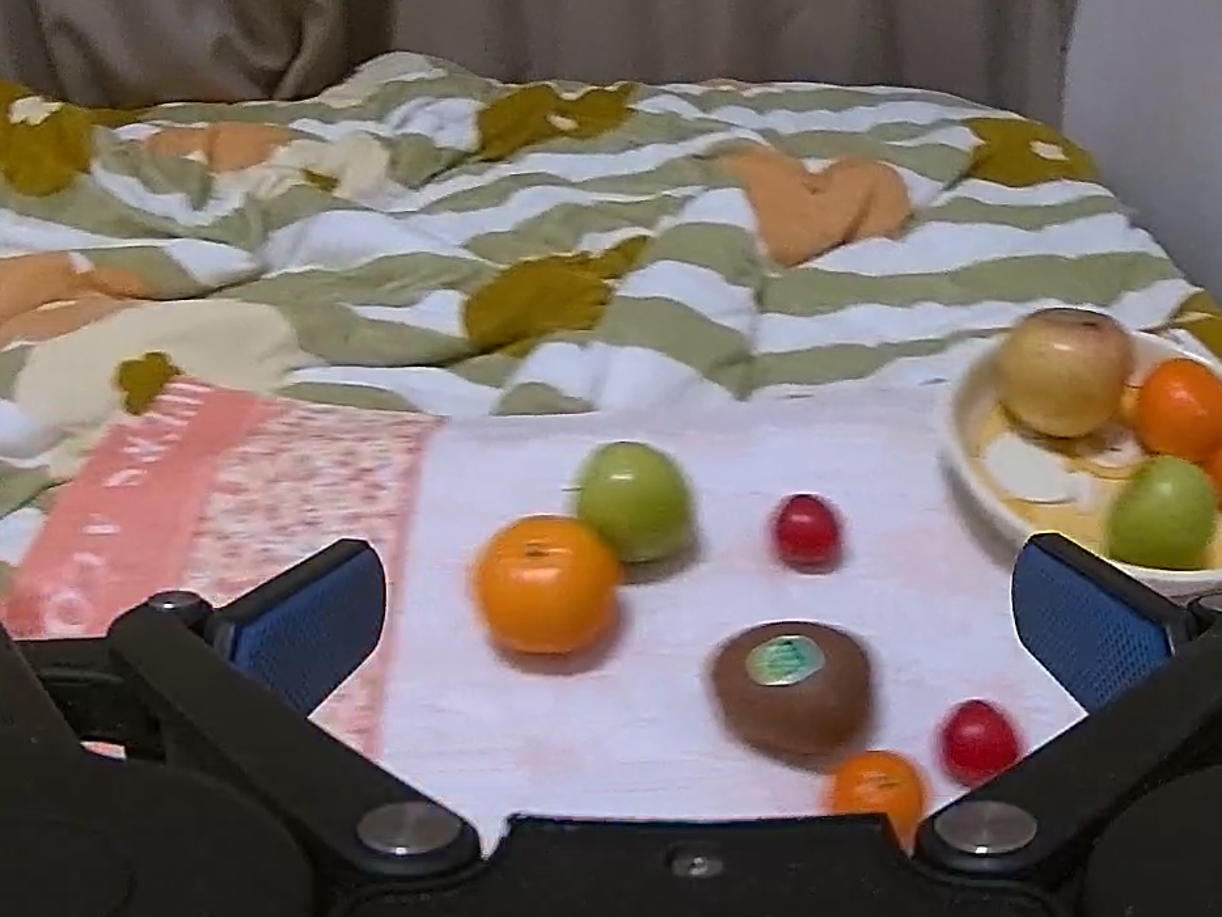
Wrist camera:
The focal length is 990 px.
1. If the green apple at (629,497) and the green fruit at (1159,525) swapped places, would the green apple at (629,497) end up farther left in the picture?
No
2. If the green apple at (629,497) rolls and bumps the red cherry tomato at (977,739), does the red cherry tomato at (977,739) get pushed right or left as the camera sees it?
Right
3. If you had to point to where the red cherry tomato at (977,739) isn't, would you point right or left of centre?
Left
